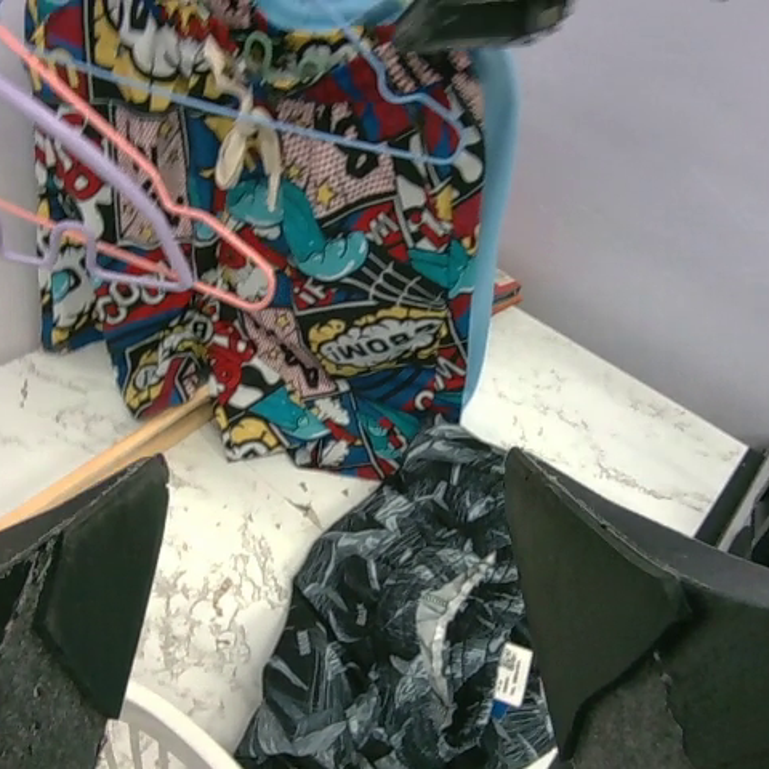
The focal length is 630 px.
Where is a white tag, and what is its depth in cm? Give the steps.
Location: (515, 665)
Opposite edges: (507, 703), (519, 647)
Size in the image = sqrt((519 - 507)^2 + (703 - 647)^2) = 57 px
Real size: about 4.5 cm
Distance = focal length * real size / size in the image = 630 * 4.5 / 57 = 49.7 cm
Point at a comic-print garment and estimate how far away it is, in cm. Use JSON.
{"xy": [329, 377], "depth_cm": 73.2}
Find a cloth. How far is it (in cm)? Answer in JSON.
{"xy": [407, 601], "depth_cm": 53.3}
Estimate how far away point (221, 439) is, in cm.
70.7
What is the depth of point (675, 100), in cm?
74.7
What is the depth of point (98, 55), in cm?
53.5
